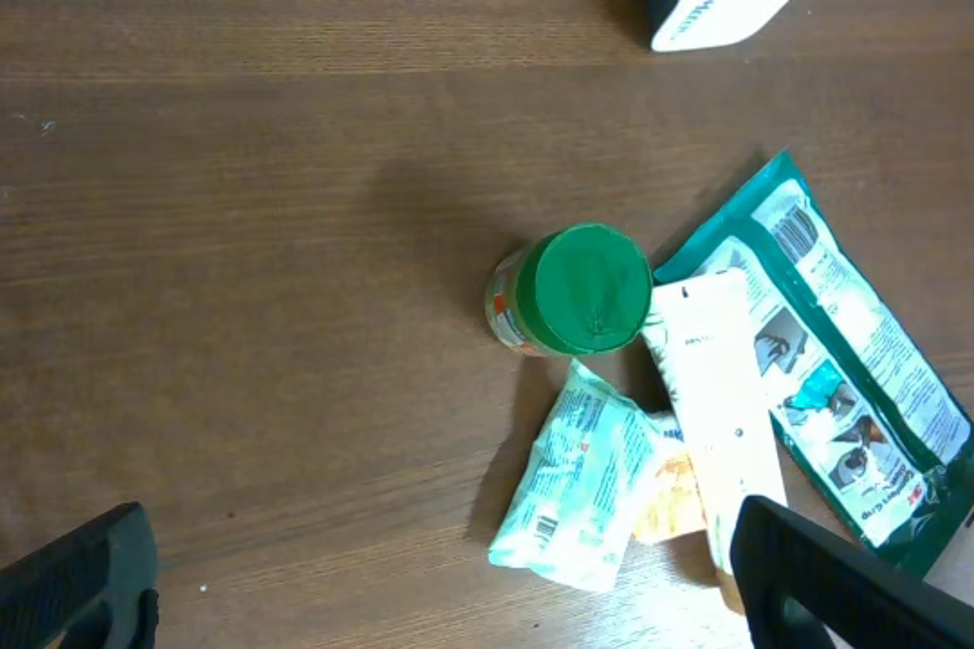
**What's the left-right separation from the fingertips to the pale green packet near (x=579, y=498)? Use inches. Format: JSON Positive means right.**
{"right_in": 3.1}

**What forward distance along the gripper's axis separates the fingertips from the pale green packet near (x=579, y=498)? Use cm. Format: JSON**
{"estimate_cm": 19.1}

